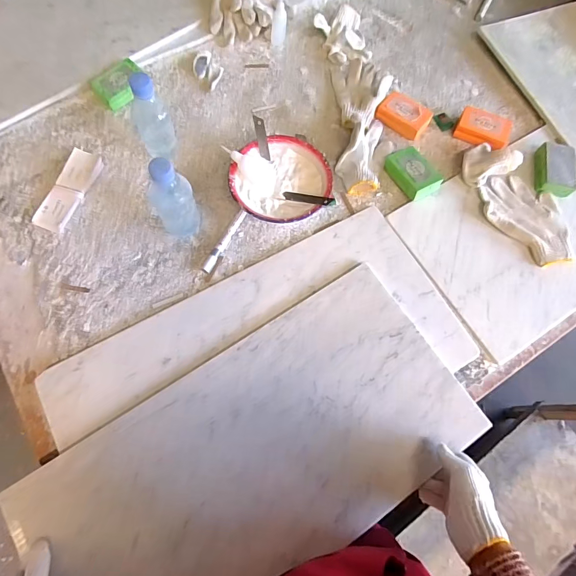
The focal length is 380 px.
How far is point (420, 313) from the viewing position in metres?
0.610

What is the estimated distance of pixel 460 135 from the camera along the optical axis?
736 millimetres

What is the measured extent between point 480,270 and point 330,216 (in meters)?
0.273

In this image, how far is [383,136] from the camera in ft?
2.445

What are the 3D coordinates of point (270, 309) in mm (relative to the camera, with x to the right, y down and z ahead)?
(-27, 34, 596)

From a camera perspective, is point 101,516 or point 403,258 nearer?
point 101,516

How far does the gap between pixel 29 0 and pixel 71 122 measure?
0.351m

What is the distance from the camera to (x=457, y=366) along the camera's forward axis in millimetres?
591

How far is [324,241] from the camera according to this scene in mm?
641

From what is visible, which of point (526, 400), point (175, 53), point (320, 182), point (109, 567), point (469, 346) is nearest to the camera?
point (109, 567)

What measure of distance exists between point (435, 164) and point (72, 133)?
2.263ft

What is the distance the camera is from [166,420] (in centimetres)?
53.1

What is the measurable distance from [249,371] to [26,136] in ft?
1.968

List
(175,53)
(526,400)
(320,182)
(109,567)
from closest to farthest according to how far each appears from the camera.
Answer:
(109,567) → (320,182) → (175,53) → (526,400)

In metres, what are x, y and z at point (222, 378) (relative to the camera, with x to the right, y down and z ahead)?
(-0.096, 0.133, 0.551)

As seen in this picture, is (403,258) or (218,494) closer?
(218,494)

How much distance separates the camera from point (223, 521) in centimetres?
49.4

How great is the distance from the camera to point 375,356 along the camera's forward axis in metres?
0.575

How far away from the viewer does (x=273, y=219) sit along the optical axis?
617mm

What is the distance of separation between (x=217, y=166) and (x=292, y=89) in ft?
0.809

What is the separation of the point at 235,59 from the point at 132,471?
0.786 metres

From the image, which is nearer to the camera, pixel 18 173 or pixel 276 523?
pixel 276 523

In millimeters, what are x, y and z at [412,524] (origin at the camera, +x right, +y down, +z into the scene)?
(358, 679, 1076)
